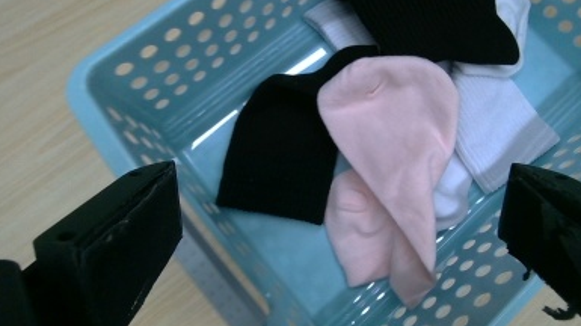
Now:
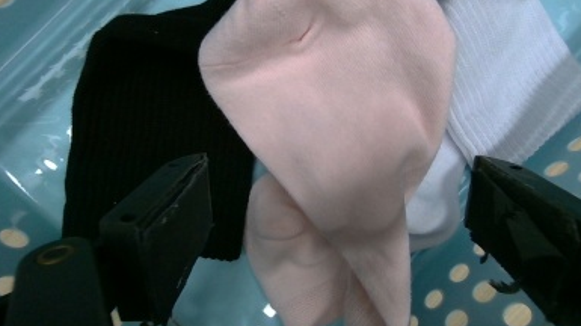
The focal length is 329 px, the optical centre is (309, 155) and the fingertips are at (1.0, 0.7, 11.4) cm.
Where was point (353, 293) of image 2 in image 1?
[399, 245]
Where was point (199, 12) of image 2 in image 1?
[315, 76]
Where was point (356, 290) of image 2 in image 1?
[402, 242]
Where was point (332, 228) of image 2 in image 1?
[388, 198]
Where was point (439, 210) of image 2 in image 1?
[454, 203]
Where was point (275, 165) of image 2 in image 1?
[354, 159]
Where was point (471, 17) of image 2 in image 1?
[471, 88]
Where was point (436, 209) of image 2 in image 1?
[452, 201]
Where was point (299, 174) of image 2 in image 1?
[368, 164]
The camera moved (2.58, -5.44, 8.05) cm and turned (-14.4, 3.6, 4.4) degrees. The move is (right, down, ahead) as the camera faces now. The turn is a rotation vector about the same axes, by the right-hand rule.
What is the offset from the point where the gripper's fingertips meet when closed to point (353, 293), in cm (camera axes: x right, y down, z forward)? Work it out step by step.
Same point in image 1: (399, 245)
Lens distortion: small
Corrected for the turn = (399, 245) rotated by (14.4, -3.6, -4.4) degrees = (378, 154)
Shift in y = 154 − 293 = -139 px
Pixels from centre = 154 − 155 = -1 px
Depth = (focal length × move down − pixels from centre × move ahead) / shift = (329 × (-5.44) − (-1) × 8.05) / (-139) = (-1789.76 − (-8.05)) / (-139) = -1781.71 / (-139) = 12.8 cm
Right of the camera = (x − centre x) × depth / focal length = (353 − 309) × 12.8 / 329 = 1.7 cm
Down from the camera = (y − centre y) × depth / focal length = (293 − 155) × 12.8 / 329 = 5.4 cm
From the fingertips = (right, down, depth) − fingertips = (1.7, 5.4, 12.8) − (1.0, 0.7, 11.4) = (0.7, 4.7, 1.4) cm
Would the fingertips close on that exact spot? no
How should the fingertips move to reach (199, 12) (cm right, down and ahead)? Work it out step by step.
Same point in image 1: (315, 76)
Lens distortion: small
Corrected for the turn = (315, 76) rotated by (14.4, -3.6, -4.4) degrees = (284, -19)
Shift in x = 284 − 199 = 85 px
Pixels from centre = 284 − 309 = -25 px
Depth = (focal length × move right − pixels from centre × move ahead) / shift = (329 × 2.58 − (-25) × 8.05) / 85 = (848.82 − (-201.25)) / 85 = 1050.07 / 85 = 12.4 cm
Right of the camera = (x − centre x) × depth / focal length = (199 − 309) × 12.4 / 329 = -4.1 cm
Down from the camera = (y − centre y) × depth / focal length = (12 − 155) × 12.4 / 329 = -5.4 cm
From the fingertips = (right, down, depth) − fingertips = (-4.1, -5.4, 12.4) − (1.0, 0.7, 11.4) = (-5.1, -6.1, 1.0) cm
Would the fingertips close on that exact spot? no
